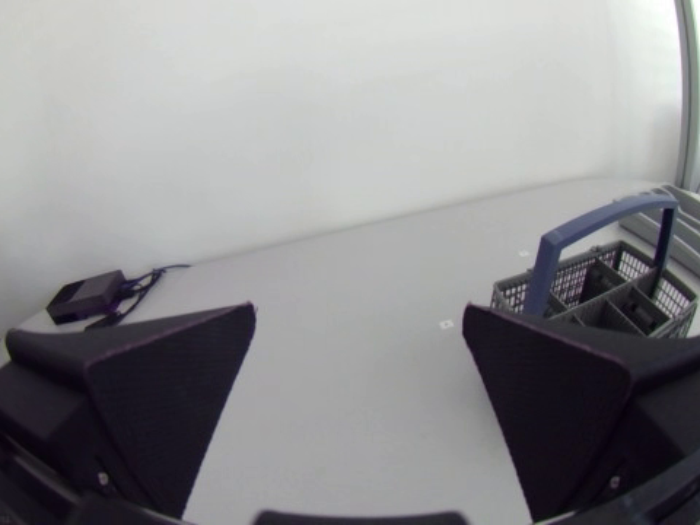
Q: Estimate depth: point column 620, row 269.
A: Its depth is about 13.9 in.
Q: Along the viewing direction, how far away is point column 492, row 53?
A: That's 24.3 in.
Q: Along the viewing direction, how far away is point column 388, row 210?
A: 30.7 in, roughly.
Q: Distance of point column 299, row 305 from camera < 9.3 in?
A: no
